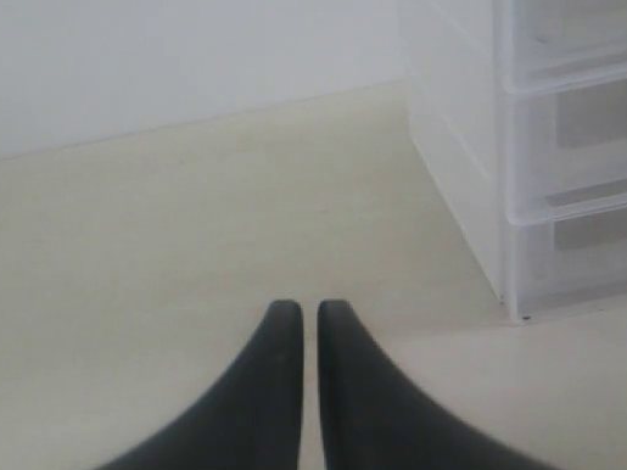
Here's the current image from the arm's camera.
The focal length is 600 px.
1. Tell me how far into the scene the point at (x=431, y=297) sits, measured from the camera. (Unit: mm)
approximately 373 millimetres
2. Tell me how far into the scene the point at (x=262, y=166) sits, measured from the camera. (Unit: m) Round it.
approximately 0.54 metres
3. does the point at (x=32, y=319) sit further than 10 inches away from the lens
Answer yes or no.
yes
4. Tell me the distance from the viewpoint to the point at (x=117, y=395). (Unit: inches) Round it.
approximately 14 inches
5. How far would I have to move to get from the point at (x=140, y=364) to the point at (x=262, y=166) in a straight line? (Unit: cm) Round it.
approximately 23 centimetres
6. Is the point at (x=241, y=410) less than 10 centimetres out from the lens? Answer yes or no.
yes
